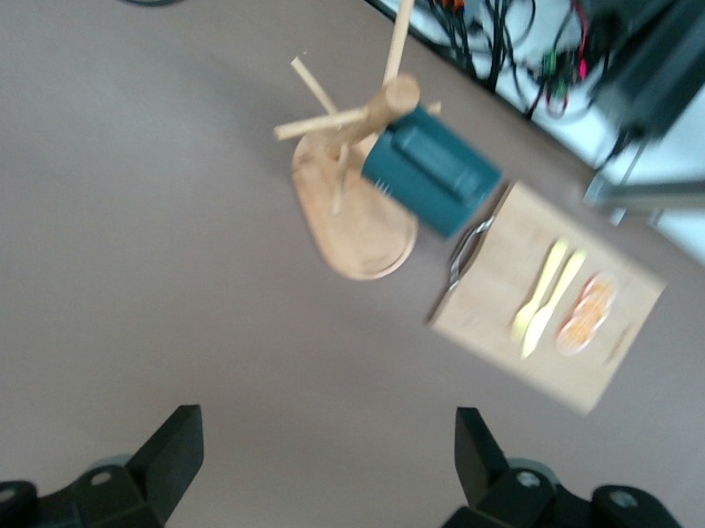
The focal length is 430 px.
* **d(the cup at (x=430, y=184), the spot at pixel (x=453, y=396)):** 16.9 inches.
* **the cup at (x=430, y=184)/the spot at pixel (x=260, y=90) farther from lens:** The spot at pixel (x=260, y=90).
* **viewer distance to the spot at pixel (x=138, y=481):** 4.4 inches.
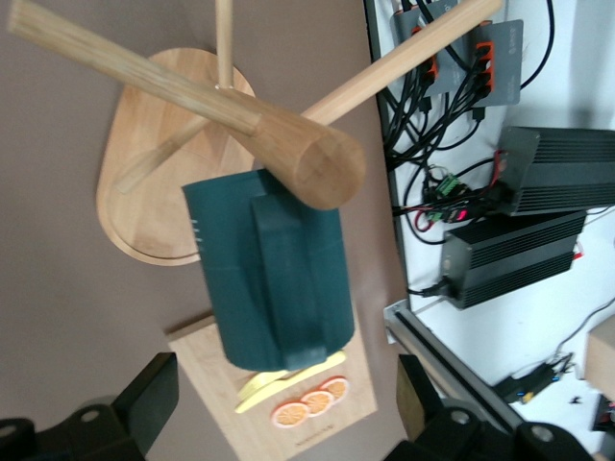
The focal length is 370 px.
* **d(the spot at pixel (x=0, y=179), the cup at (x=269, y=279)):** 12.7 inches.
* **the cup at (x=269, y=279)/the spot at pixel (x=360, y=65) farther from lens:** The spot at pixel (x=360, y=65).
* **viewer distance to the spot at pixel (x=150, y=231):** 15.0 inches.
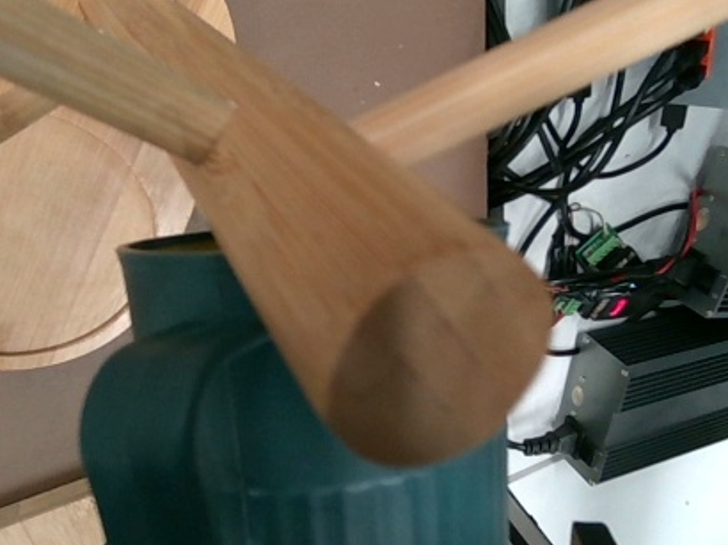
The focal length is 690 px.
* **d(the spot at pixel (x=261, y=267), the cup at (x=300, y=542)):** 1.5 inches.
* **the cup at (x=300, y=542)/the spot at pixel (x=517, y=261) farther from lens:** The cup at (x=300, y=542).
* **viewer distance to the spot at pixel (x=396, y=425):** 2.6 inches.
